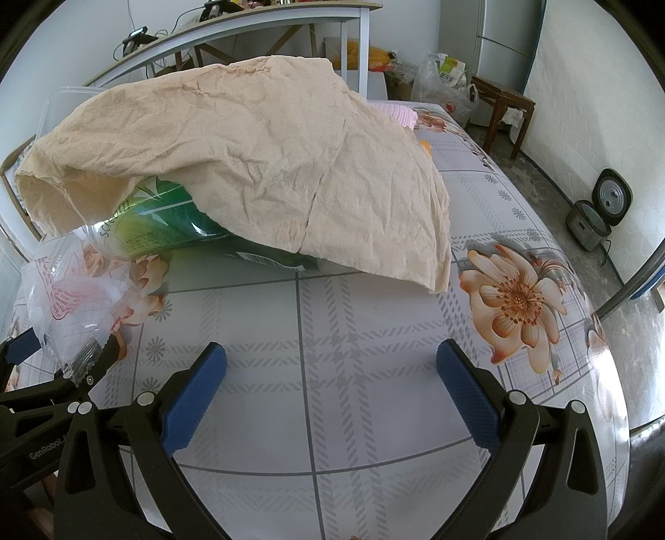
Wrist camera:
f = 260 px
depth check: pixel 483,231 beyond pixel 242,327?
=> Yes
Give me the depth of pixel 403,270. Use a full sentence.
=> The range from the camera to pixel 403,270 is 11.3 centimeters.
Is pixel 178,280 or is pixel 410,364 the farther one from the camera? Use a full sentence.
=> Between pixel 178,280 and pixel 410,364, the one lying at greater depth is pixel 178,280.
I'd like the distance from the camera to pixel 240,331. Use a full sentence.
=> The depth of pixel 240,331 is 12.9 centimeters.
